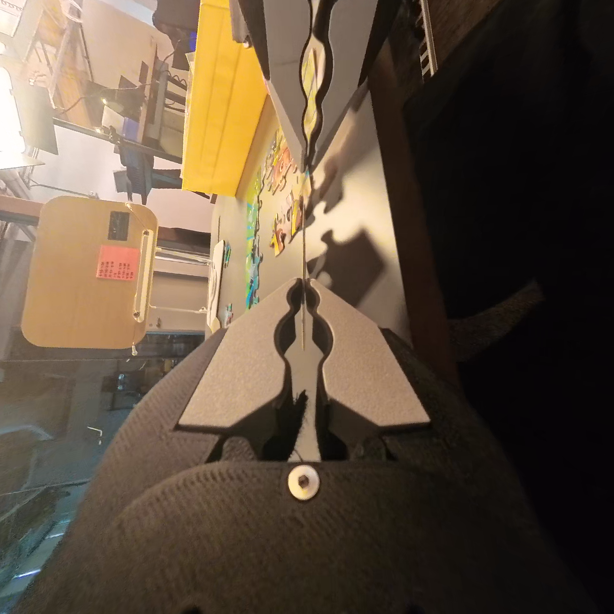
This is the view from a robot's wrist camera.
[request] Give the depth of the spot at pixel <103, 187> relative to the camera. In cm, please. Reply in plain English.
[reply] In camera coordinates, the spot at pixel <103, 187> has a depth of 439.2 centimeters.
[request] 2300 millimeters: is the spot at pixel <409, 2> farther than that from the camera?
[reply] No.
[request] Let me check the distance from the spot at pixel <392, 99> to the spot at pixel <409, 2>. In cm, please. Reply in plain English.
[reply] The vector from the spot at pixel <392, 99> to the spot at pixel <409, 2> has a length of 136.2 centimeters.
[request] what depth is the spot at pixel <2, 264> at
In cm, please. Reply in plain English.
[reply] The spot at pixel <2, 264> has a depth from the camera of 314.4 centimeters.
